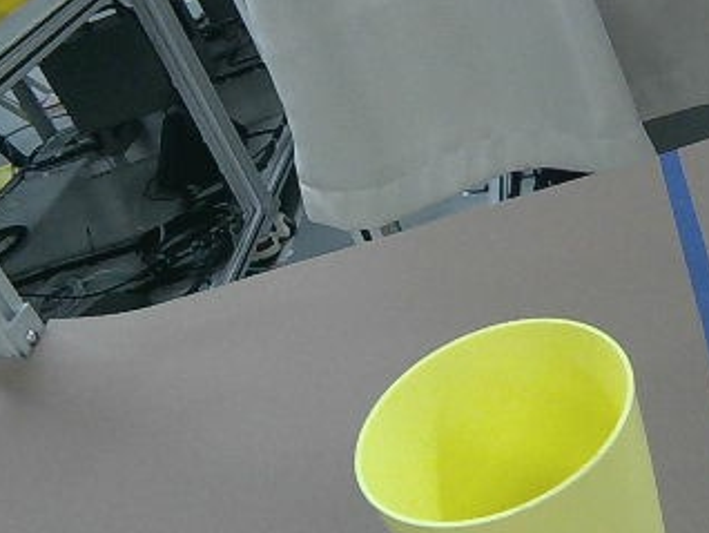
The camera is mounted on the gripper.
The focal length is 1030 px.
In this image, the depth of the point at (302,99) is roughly 112 centimetres.
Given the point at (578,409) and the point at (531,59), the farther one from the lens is the point at (531,59).
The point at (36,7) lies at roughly 193 centimetres from the camera.
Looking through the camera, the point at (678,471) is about 35 centimetres away.
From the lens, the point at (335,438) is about 46 centimetres away.
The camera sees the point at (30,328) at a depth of 63 centimetres.
